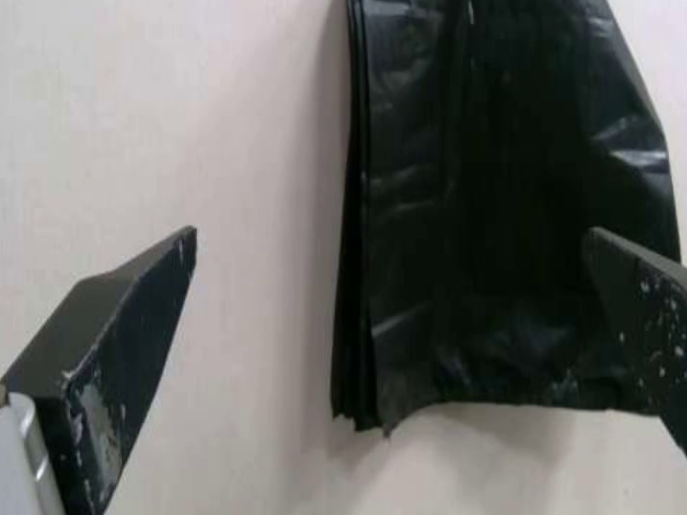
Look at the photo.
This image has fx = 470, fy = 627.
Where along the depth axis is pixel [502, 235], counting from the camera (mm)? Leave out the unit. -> 408
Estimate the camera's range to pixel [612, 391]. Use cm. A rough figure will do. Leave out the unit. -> 42
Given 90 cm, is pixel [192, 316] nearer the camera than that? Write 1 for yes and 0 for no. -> 1
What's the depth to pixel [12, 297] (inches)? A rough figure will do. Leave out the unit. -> 16
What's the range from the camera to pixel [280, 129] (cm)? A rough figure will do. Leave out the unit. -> 41
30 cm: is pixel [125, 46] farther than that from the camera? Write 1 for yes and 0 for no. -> 1
